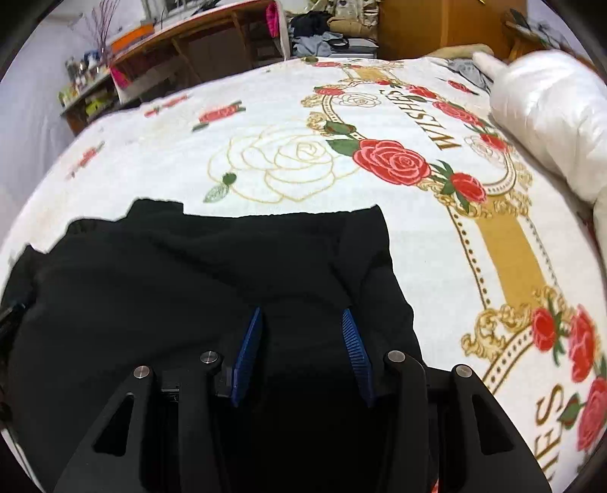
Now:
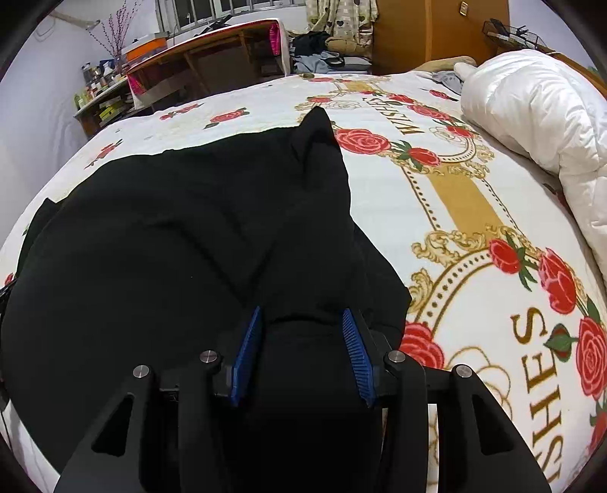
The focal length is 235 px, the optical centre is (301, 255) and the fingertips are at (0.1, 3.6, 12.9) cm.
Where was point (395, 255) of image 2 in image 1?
[442, 353]
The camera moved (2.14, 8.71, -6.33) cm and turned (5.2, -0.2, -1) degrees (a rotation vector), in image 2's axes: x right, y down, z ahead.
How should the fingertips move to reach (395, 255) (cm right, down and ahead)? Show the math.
In image 1: (442, 353)
Lens distortion: too large to triangulate
Depth by eye ≈ 19.1 cm
Right of the camera ≈ 8.1 cm
Down from the camera ≈ 0.0 cm
Offset = (right, down, depth) − fingertips = (8.1, 0.0, 19.1) − (0.1, 3.6, 12.9) = (8.0, -3.6, 6.2) cm
Between the fingers? no
